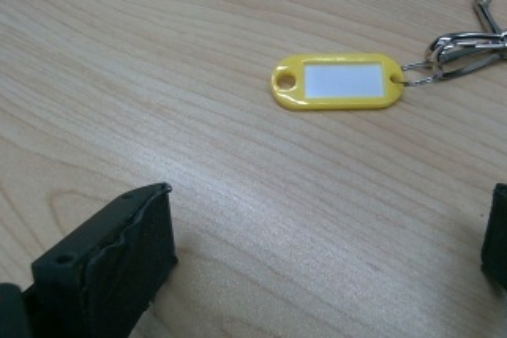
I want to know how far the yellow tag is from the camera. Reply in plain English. Around 12.3 cm.
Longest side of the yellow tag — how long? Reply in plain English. Roughly 4.7 cm at its longest.
